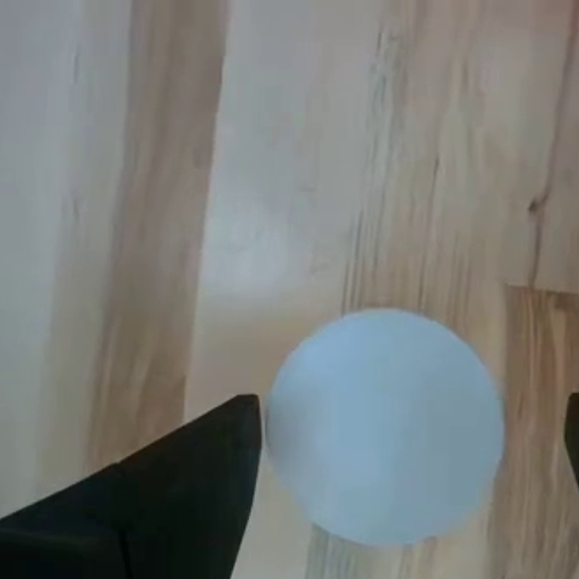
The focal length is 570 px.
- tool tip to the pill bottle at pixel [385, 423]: 9 mm
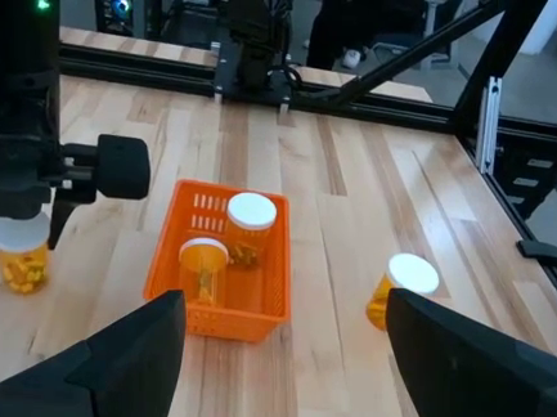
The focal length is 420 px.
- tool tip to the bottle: 281 mm
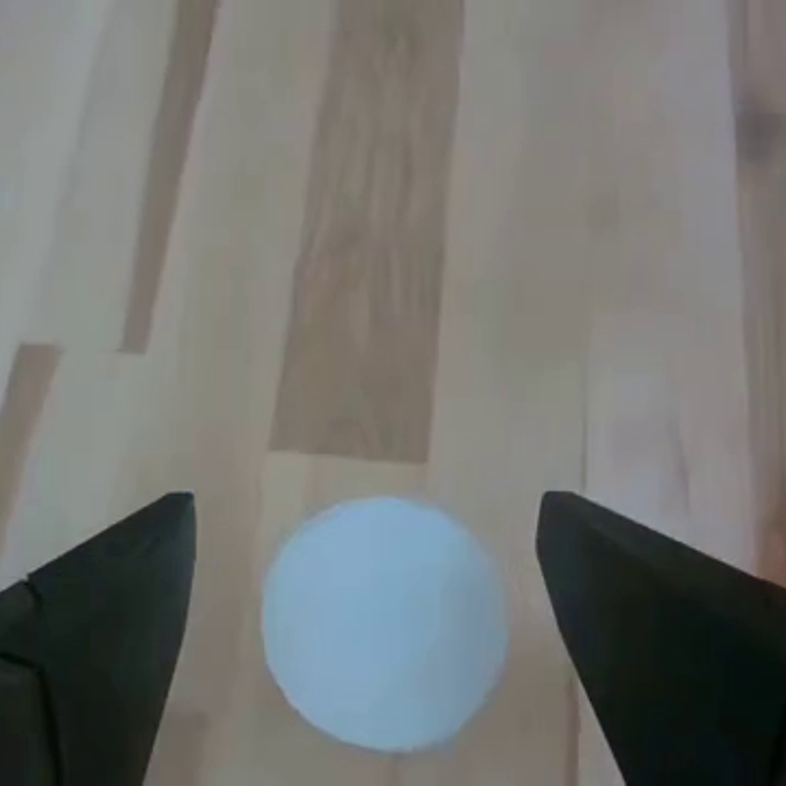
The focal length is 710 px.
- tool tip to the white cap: 30 mm
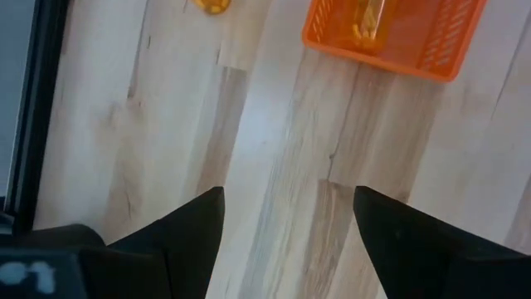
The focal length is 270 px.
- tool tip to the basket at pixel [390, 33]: 208 mm
